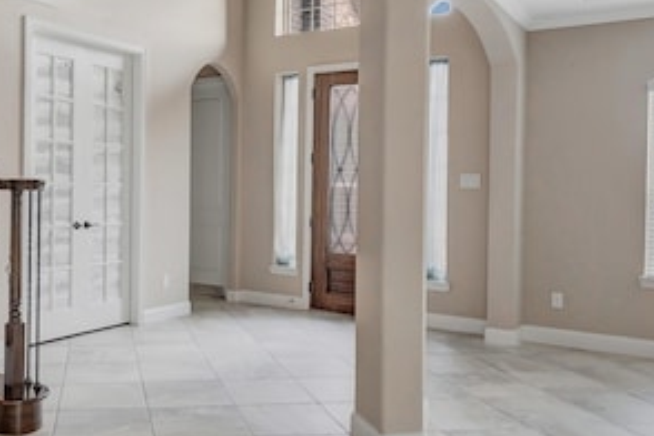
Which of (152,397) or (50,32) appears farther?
(50,32)

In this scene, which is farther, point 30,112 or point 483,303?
point 483,303

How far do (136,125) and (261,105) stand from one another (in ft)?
5.12

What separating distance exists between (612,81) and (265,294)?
3.63 metres

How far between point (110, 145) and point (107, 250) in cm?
88

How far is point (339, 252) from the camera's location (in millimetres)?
6482

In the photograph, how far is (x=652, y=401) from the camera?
172 inches

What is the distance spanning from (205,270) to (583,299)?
3.78m

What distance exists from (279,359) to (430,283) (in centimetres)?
174

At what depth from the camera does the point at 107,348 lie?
485cm

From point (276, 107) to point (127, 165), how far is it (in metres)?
1.73

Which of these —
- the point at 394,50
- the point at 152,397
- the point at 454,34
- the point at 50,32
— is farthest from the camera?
the point at 454,34

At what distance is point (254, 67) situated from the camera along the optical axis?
262 inches

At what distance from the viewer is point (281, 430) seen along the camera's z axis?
3.51 metres

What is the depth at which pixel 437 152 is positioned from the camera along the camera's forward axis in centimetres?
597

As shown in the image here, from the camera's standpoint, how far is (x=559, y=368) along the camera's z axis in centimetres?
502

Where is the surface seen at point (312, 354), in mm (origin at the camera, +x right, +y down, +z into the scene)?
(-137, 990, 4988)

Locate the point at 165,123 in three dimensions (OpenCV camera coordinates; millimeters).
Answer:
(-1470, -855, 5802)

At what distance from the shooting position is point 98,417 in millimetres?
3509

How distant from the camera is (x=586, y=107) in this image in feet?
18.2

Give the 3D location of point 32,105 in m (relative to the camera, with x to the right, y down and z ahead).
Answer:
(-2.10, -0.79, 4.43)

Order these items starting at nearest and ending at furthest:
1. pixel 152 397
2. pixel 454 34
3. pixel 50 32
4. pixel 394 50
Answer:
pixel 394 50, pixel 152 397, pixel 50 32, pixel 454 34

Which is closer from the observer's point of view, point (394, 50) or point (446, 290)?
point (394, 50)
